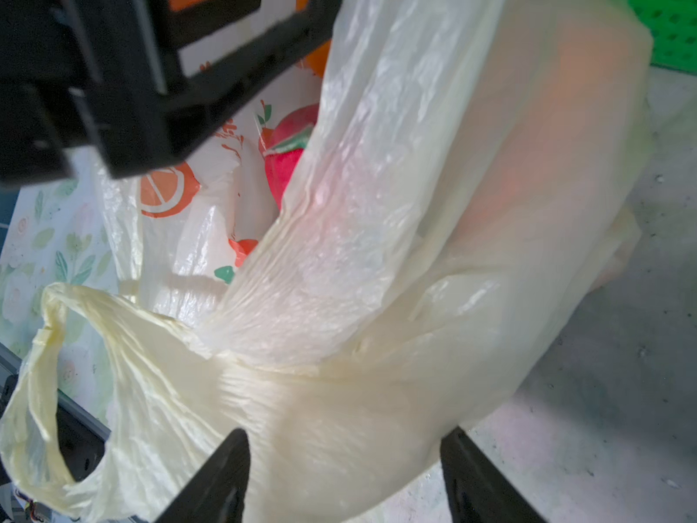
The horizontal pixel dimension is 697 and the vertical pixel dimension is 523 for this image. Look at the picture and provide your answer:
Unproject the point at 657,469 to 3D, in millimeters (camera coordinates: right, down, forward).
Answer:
(157, 99, 148)

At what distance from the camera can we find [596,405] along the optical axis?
0.528 ft

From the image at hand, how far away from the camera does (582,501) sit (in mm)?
156

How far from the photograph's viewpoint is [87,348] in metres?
0.323

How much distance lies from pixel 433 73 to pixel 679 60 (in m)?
0.200

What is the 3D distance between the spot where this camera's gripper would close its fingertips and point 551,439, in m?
0.144

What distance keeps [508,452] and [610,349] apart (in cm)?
7.8

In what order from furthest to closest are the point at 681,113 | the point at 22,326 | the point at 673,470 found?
the point at 22,326 → the point at 681,113 → the point at 673,470

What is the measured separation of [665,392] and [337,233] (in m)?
0.192

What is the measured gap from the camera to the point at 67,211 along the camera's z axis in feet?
1.260

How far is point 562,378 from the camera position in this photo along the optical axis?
0.551 feet

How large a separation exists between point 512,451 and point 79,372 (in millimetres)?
431

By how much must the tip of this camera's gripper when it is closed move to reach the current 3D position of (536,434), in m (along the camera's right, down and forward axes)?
(0.111, 0.039, 0.075)

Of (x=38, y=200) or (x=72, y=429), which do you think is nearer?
(x=72, y=429)

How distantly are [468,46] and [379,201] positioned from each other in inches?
1.46

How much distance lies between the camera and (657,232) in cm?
16.6

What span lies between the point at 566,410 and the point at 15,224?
695mm

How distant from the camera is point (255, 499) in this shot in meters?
0.110

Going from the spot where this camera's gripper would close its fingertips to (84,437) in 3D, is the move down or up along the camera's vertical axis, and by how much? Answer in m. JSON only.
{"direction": "down", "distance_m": 0.116}

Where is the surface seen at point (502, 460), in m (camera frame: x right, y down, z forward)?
(0.090, 0.109, 0.170)

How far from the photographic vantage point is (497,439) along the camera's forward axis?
0.567 feet

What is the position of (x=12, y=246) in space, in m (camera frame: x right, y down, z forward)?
(-0.500, -0.021, 0.424)

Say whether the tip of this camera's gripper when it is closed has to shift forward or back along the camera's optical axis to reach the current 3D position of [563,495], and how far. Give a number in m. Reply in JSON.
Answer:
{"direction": "forward", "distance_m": 0.066}

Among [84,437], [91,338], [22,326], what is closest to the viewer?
[84,437]

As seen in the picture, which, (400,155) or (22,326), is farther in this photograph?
(22,326)

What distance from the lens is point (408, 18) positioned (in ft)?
0.222
